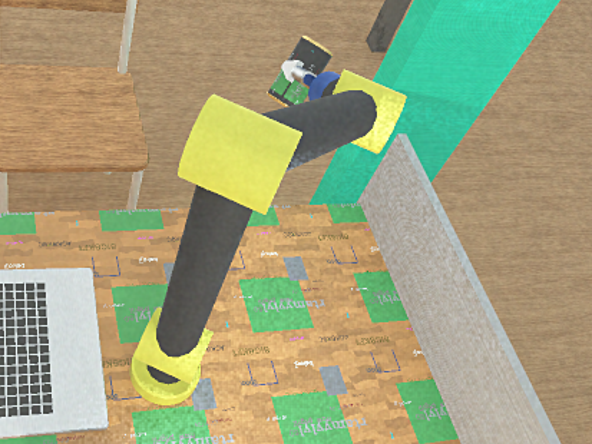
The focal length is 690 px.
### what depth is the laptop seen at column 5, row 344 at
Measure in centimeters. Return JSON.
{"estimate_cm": 113.9}

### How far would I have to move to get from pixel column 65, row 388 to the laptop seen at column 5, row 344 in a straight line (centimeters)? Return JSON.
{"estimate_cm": 13.5}

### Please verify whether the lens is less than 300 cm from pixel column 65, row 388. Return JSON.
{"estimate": true}

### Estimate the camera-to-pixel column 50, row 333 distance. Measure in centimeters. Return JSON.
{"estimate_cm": 118.1}

